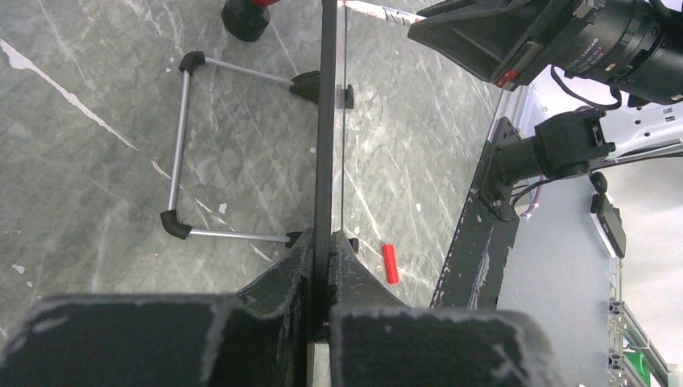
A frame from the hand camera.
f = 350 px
How far is the small red marker cap seen at (x=387, y=249) in front of your fingers, counting only the gripper's forward direction?
About 4.4in along the axis.
How far left or right should I steer the arm to line up with the small red marker cap seen at (x=387, y=249)?
2.2in right or so.
